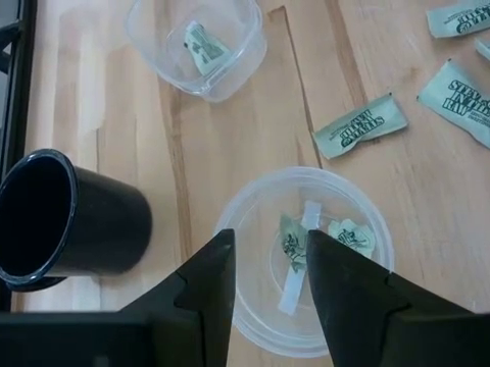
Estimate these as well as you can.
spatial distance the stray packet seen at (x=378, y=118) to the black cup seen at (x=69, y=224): 225 mm.
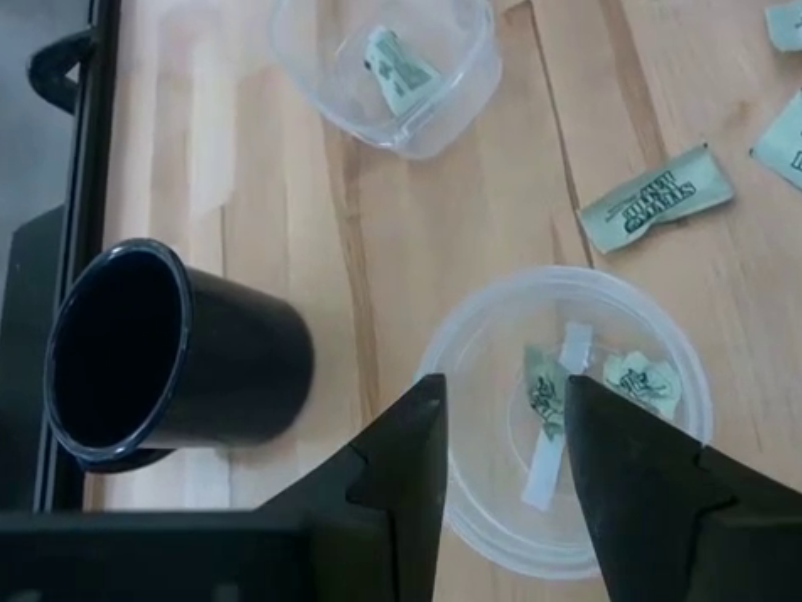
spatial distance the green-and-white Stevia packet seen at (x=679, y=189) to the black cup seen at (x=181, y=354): 222 mm.
